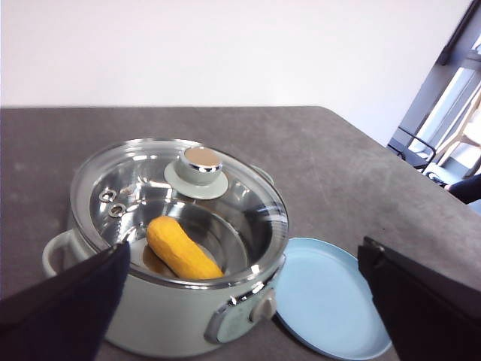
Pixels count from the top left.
Lining up the fingers on the light-blue plate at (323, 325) means moving them 105 mm to the right and 275 mm down.
The distance between the lens and the light-blue plate is 466 mm.
